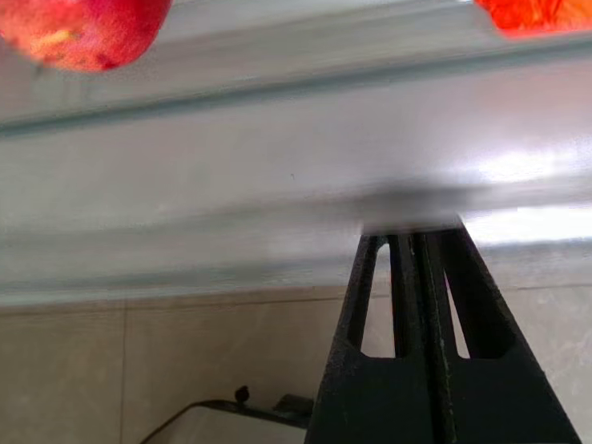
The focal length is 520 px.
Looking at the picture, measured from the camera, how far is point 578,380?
91.0 centimetres

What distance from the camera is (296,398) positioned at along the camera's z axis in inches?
42.87

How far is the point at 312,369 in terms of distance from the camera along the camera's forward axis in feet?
3.519

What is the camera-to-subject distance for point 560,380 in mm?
921
